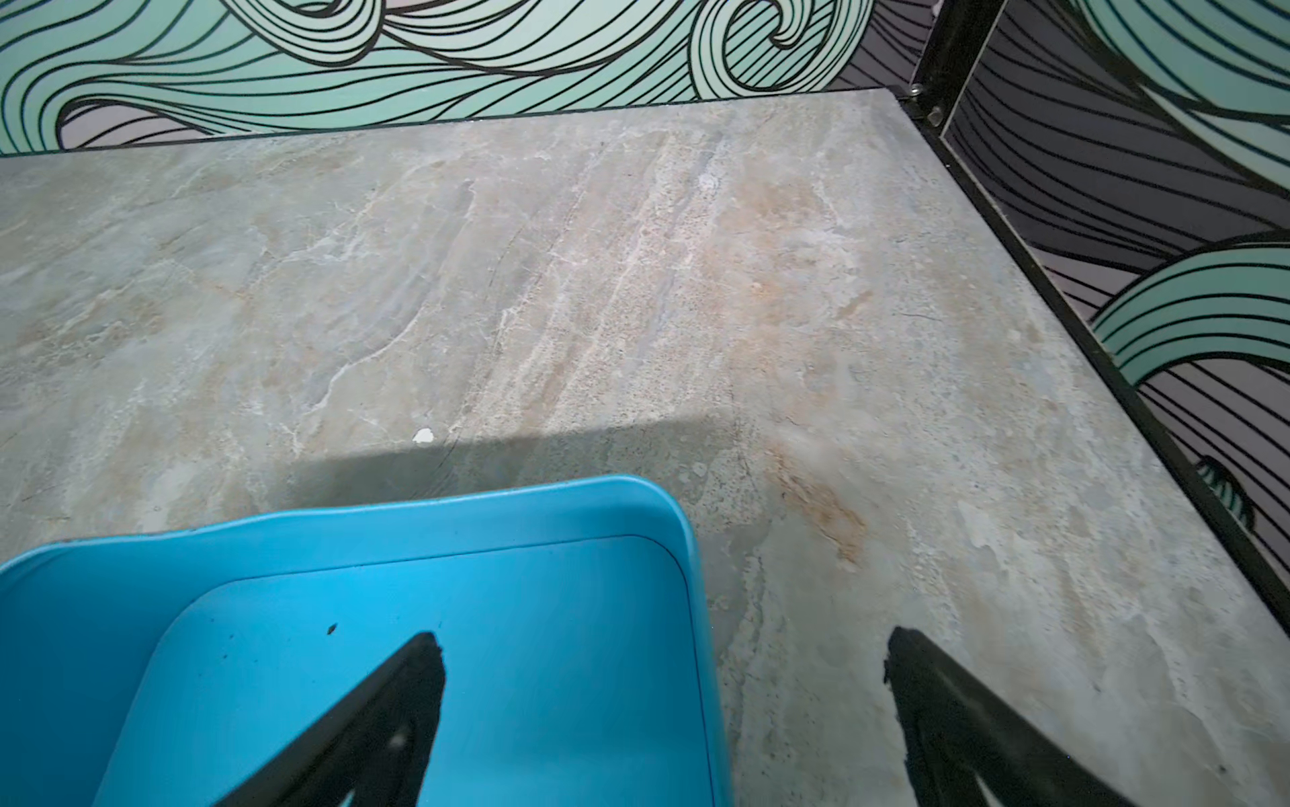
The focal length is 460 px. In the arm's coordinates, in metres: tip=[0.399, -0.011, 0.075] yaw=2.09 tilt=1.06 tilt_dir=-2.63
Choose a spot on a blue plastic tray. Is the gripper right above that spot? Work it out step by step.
Blue plastic tray: pixel (177, 657)
Where the gripper would land: (656, 682)
Offset right in the picture ≈ -0.161 m
Offset up in the picture ≈ 0.008 m
Picture right, in the arm's axes = (cos(yaw), sin(yaw)) = (cos(2.09), sin(2.09)) = (-0.496, 0.868)
Picture up, in the arm's axes = (-sin(yaw), cos(yaw)) = (-0.868, -0.496)
Move = offset right × picture right + offset up × picture up = -0.161 × (-0.496, 0.868) + 0.008 × (-0.868, -0.496) = (0.073, -0.144) m
New position = tip + move = (0.399, -0.011) + (0.073, -0.144) = (0.472, -0.155) m
Length of the move = √(0.073² + (-0.144)²) = 0.161 m
Lined up (within 0.02 m)? 0.161 ≥ 0.02, so no
